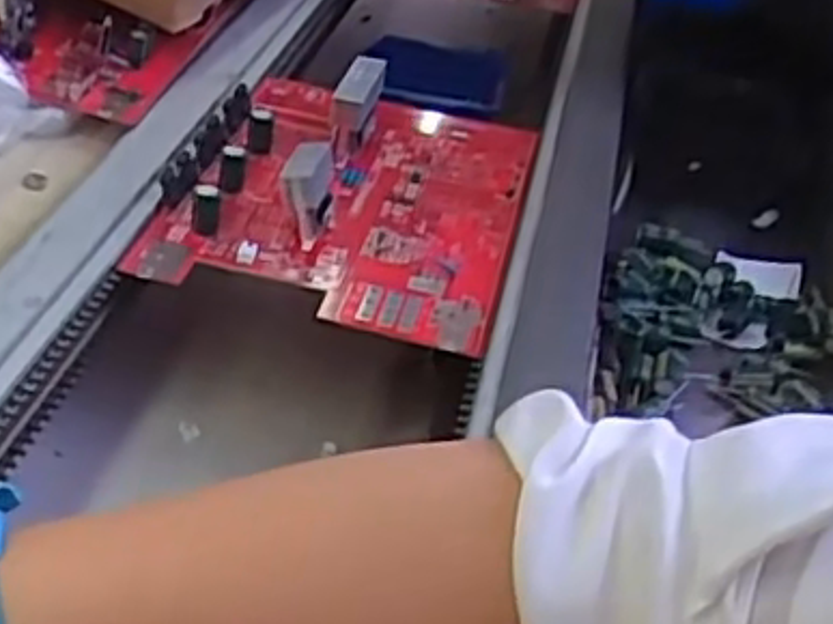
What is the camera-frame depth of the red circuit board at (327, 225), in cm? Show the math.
Edge pixels: (167, 167), (511, 250)
True size parallel to the image plane ≈ 21.2 cm
Size in the image = √((511 - 167)² + (250 - 167)²) = 354 px
Focal length ≈ 1210 px
Distance = focal length · true size / size in the image = 1210 · 21.2 / 354 = 72.5 cm
